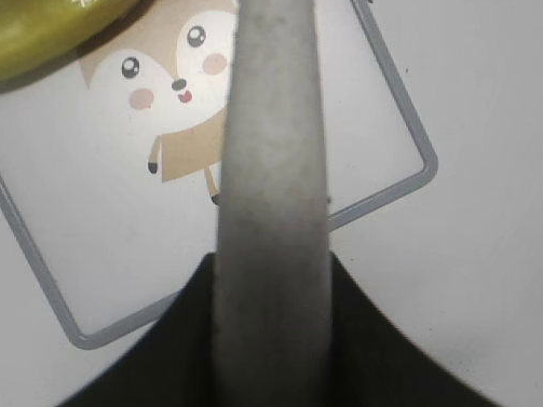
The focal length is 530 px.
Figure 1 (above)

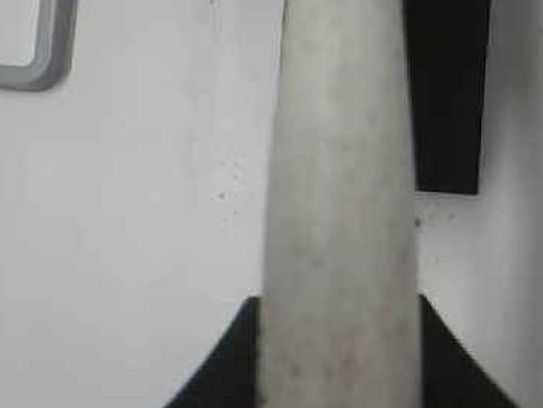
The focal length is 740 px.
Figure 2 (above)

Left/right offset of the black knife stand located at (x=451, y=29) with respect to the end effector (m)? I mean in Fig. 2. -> 0.046 m to the right
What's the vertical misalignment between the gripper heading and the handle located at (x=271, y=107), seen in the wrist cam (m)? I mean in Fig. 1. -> 0.051 m up
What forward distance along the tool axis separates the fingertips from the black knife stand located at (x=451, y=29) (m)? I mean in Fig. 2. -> 0.179 m
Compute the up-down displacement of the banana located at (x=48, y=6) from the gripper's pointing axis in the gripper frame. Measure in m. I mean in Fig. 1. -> 0.046 m up
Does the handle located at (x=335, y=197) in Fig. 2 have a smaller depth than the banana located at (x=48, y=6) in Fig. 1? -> yep
